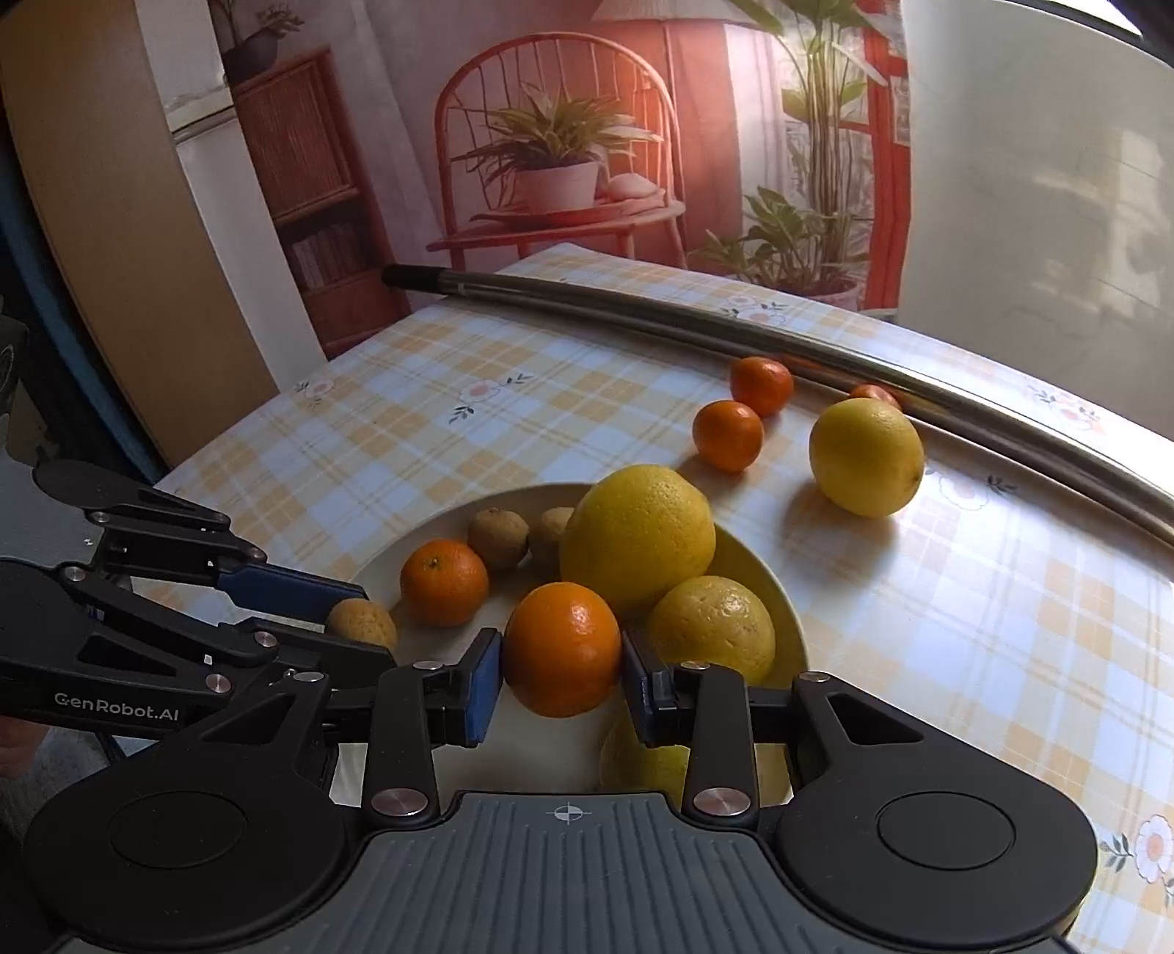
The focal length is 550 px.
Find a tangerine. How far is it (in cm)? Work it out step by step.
Position in the image: (442, 577)
Endpoints: (419, 547), (470, 619)
Apparent size = √((470 − 419)² + (619 − 547)²) = 88 px
True size ≈ 3.7 cm
Depth = focal length × true size / apparent size = 550 × 3.7 / 88 = 23.1 cm
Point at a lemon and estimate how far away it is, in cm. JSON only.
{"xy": [866, 452], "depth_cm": 21.7}
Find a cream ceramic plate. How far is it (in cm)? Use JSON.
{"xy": [527, 753], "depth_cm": 18.9}
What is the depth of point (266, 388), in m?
1.12
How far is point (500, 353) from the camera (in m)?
0.42
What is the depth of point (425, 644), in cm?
22.9
